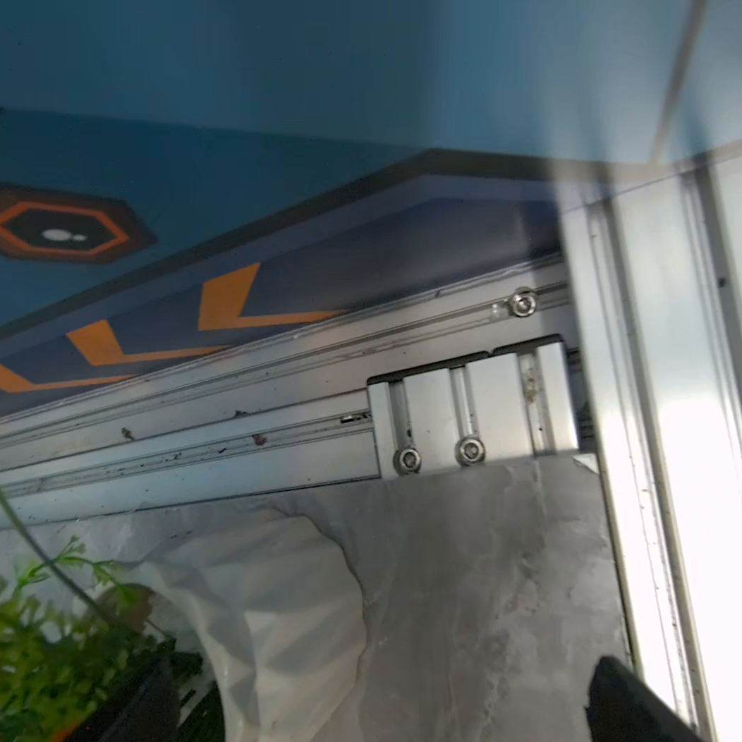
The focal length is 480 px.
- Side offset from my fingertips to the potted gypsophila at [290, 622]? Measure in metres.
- left 0.032 m
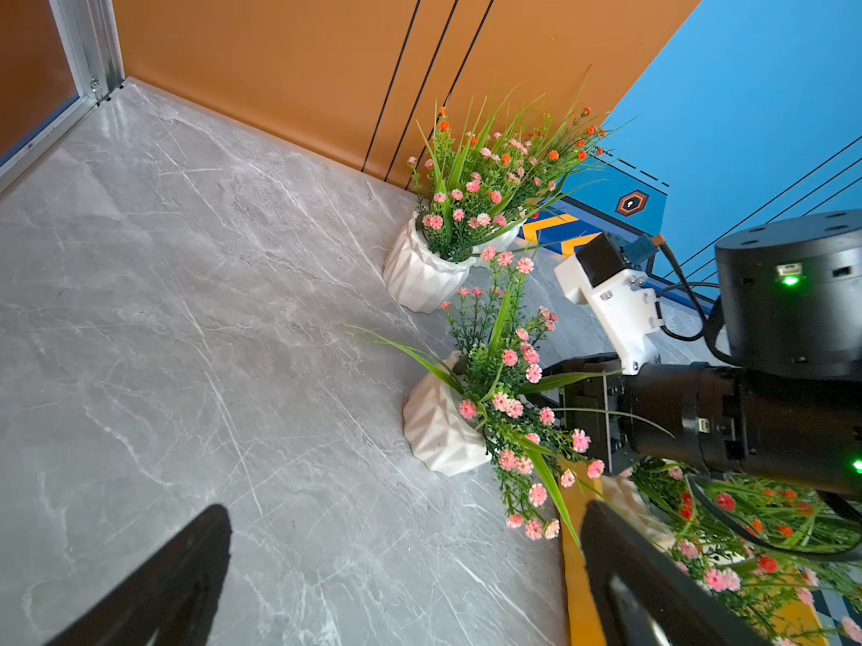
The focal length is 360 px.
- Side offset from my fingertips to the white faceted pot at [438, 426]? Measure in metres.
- right 0.026 m
